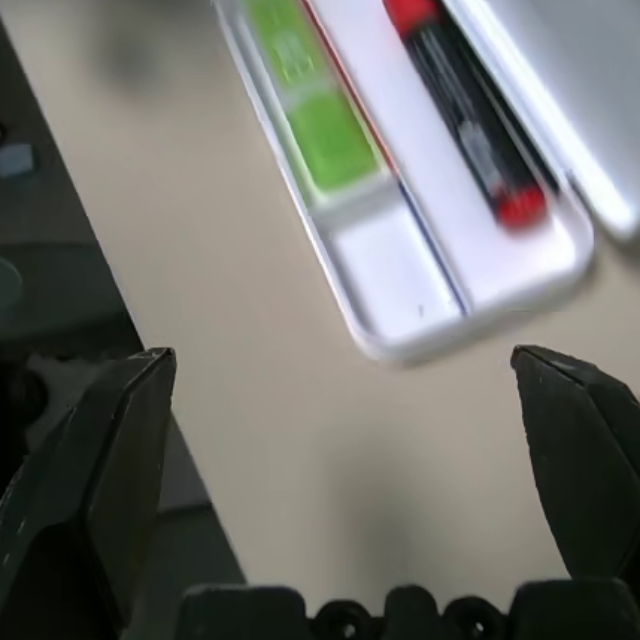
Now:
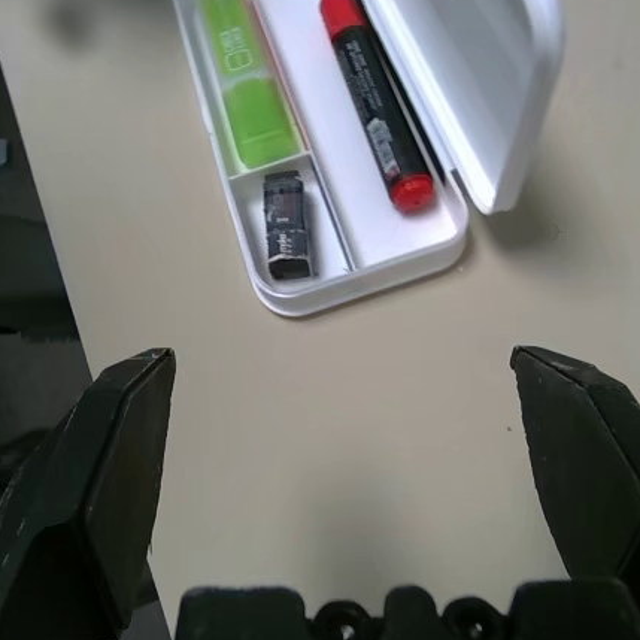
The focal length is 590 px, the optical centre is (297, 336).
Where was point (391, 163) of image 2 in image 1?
[493, 175]
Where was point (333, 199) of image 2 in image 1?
[429, 221]
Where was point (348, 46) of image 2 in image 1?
[425, 44]
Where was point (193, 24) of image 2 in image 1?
[238, 28]
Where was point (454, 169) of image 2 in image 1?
[567, 176]
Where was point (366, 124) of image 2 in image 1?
[455, 129]
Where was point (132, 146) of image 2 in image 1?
[191, 178]
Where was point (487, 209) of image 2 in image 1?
[619, 226]
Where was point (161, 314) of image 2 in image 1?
[252, 367]
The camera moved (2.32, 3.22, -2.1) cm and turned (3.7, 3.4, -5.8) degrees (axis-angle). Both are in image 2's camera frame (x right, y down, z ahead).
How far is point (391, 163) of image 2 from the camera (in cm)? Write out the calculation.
In image 1: (493, 175)
Lens distortion: small
Without the rotation = (493, 175) rotated by (-3.7, -3.4, 5.8) degrees = (465, 236)
Disparity in x = 465 − 391 = 74 px
Pixels from centre = 465 − 297 = 168 px
Depth = (focal length × move right − pixels from centre × move ahead) ÷ disparity = (590 × 2.32 − 168 × (-2.1)) ÷ 74 = (1368.8 − (-352.8)) ÷ 74 = 1721.6 ÷ 74 = 23.3 cm
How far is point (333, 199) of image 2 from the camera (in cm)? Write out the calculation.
In image 1: (429, 221)
Lens distortion: small
Without the rotation = (429, 221) rotated by (-3.7, -3.4, 5.8) degrees = (400, 273)
Disparity in y = 273 − 199 = 74 px
Pixels from centre = 273 − 336 = -63 px
Depth = (focal length × move down − pixels from centre × move ahead) ÷ disparity = (590 × 3.22 − (-63) × (-2.1)) ÷ 74 = (1899.8 − 132.3) ÷ 74 = 1767.5 ÷ 74 = 23.9 cm
